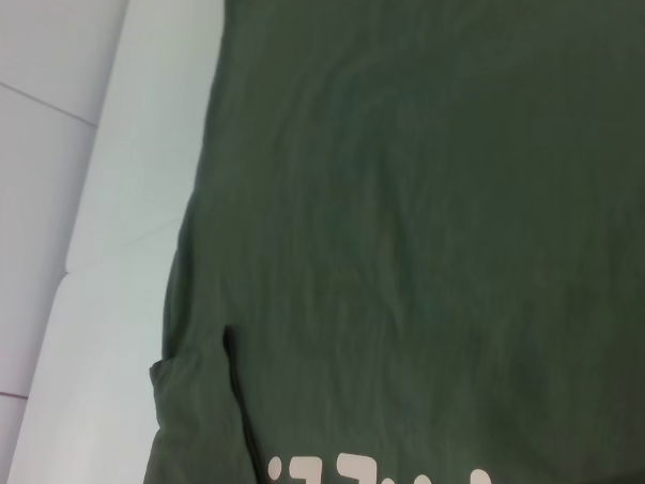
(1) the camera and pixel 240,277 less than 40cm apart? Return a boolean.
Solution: False
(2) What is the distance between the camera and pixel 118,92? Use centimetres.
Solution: I'd say 91.2cm.
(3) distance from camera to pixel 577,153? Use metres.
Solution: The camera is 0.305m from pixel 577,153.
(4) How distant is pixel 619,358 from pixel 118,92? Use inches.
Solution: Looks like 31.8in.
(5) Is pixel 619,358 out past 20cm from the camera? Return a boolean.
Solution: True
